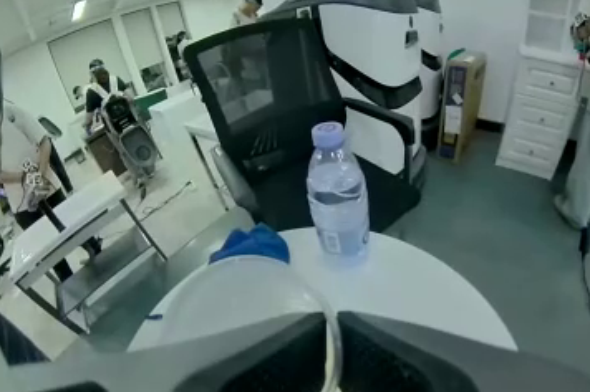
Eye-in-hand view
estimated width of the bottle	6 centimeters
